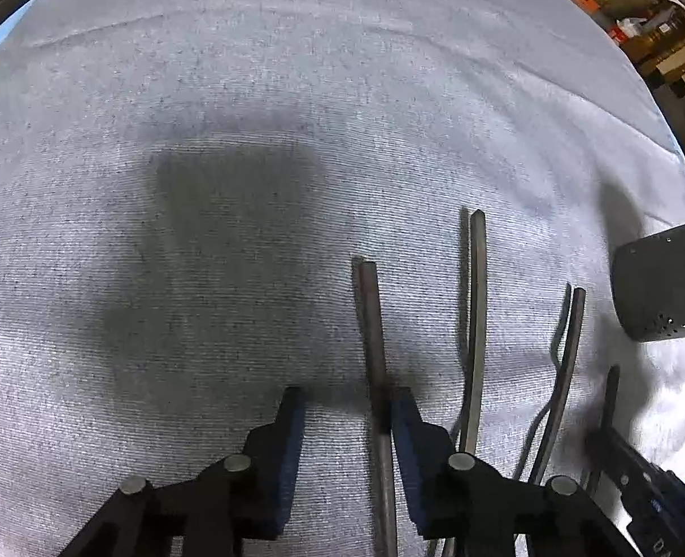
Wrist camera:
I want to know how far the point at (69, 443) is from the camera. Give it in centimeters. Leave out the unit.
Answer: 9.2
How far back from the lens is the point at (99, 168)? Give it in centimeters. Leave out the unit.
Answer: 11.9
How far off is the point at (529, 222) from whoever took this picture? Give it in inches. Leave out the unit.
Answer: 6.6
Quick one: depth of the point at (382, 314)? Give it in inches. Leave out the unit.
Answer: 5.3
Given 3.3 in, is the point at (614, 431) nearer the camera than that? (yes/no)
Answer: no
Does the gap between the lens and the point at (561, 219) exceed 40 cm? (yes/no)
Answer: no
